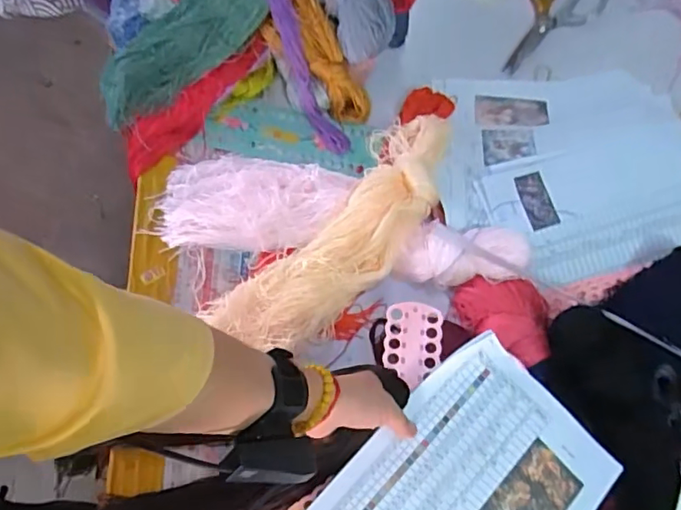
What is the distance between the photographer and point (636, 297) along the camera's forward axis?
645 millimetres

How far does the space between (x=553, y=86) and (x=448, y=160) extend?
19.7 cm

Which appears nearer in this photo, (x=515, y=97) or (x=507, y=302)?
(x=507, y=302)

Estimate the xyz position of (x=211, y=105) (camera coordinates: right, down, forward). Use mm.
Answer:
(-162, -180, 721)

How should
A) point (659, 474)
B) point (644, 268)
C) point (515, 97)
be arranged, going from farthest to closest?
1. point (515, 97)
2. point (644, 268)
3. point (659, 474)

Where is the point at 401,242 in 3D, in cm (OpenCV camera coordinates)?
(6.9, -0.9, 64.7)

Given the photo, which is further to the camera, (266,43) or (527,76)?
(527,76)

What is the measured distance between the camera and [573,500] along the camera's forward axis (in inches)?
20.56

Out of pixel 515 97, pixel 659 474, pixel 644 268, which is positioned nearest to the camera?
pixel 659 474

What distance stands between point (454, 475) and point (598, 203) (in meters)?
0.37

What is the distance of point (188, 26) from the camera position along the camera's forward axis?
2.291 feet

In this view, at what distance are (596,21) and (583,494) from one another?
622mm

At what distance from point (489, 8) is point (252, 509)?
0.71m

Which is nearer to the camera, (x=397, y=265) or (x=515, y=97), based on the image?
(x=397, y=265)

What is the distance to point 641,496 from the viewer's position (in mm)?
542

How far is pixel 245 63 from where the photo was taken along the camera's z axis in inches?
27.90

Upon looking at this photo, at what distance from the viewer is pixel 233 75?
2.349ft

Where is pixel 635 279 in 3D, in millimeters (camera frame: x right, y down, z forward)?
(336, 33, 654)

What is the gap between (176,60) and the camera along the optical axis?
2.302 ft

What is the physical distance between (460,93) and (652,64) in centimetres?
25.3

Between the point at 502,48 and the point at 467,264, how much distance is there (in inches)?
12.89

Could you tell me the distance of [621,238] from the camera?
669mm

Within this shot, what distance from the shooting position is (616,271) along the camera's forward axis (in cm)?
65.7
